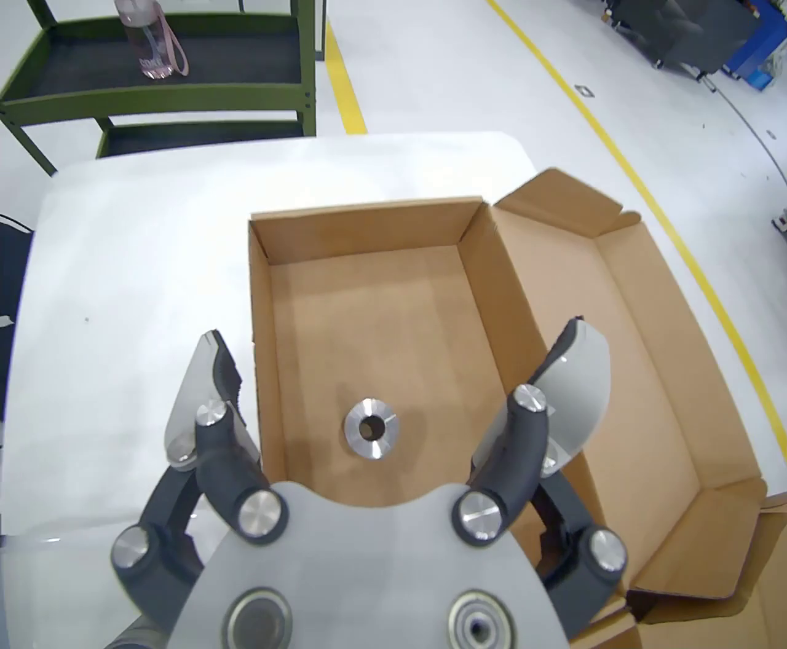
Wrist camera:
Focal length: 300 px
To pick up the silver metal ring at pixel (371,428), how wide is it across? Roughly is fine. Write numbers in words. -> thirty-eight millimetres
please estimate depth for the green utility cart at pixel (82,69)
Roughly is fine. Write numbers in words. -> six hundred fifteen millimetres
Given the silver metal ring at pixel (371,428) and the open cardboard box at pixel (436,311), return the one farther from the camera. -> the open cardboard box
